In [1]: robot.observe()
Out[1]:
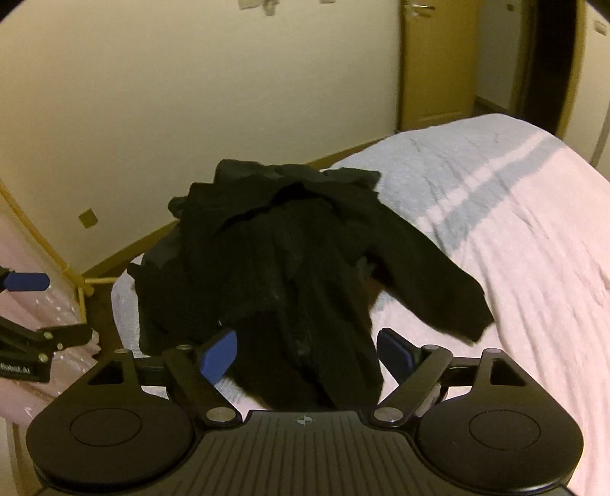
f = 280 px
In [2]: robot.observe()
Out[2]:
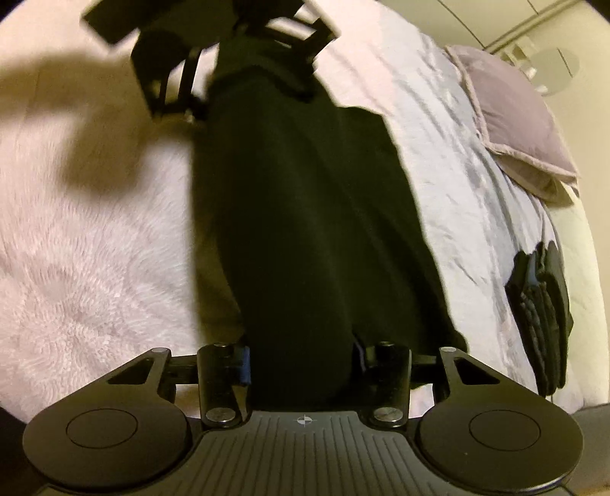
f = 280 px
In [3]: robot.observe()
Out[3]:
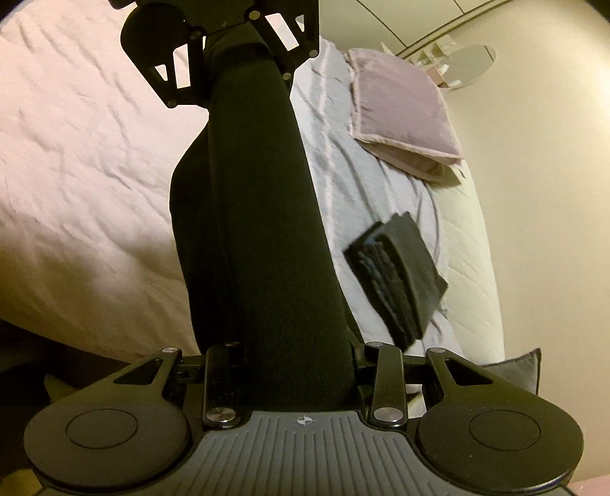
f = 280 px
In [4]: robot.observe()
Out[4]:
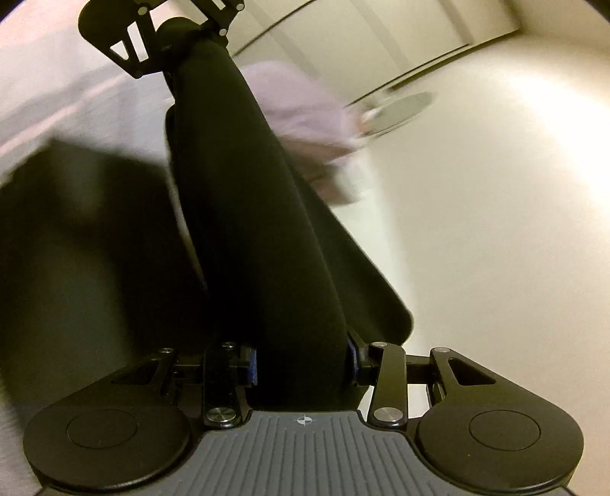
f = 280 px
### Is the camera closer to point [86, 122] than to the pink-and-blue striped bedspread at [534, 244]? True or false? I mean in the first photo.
false

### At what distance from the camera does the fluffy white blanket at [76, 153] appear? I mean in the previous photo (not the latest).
36 cm

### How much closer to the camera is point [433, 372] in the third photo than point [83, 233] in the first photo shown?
107 cm

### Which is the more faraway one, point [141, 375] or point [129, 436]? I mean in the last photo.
point [141, 375]

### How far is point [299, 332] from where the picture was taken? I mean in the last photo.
11 cm

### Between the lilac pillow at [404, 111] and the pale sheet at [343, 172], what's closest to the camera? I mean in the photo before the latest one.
the pale sheet

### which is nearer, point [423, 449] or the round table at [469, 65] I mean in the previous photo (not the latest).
point [423, 449]

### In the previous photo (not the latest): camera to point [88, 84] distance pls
38 cm

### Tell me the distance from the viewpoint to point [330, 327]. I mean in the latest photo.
11 cm

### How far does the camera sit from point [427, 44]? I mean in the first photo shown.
124 cm

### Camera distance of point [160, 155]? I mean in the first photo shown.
115 cm

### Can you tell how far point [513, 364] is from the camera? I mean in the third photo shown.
71 cm

